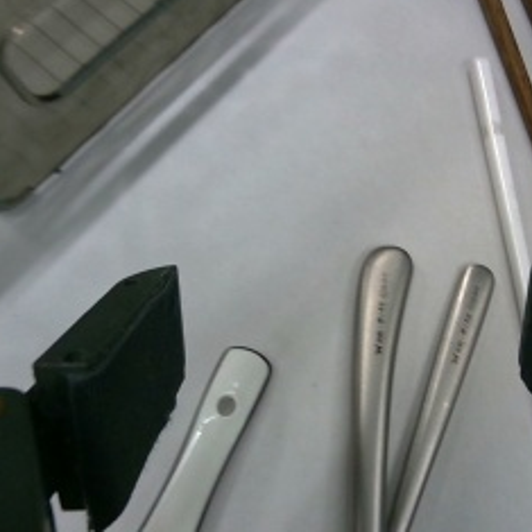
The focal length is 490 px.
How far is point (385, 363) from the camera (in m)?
0.171
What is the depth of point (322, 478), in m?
0.162
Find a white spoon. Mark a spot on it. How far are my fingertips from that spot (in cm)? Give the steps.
Where the fingertips would meet: at (356, 293), depth: about 11.4 cm
White spoon: at (209, 442), depth: about 15.6 cm
Forward = object depth - fingertip depth = 15.6 - 11.4 = 4.2 cm
Right of the fingertips: about -4.3 cm
Down from the fingertips: about 5.0 cm
Distance = sqrt(forward^2 + right^2 + down^2) = sqrt(4.2^2 + (-4.3)^2 + 5.0^2) = 7.8 cm
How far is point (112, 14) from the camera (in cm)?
14.3
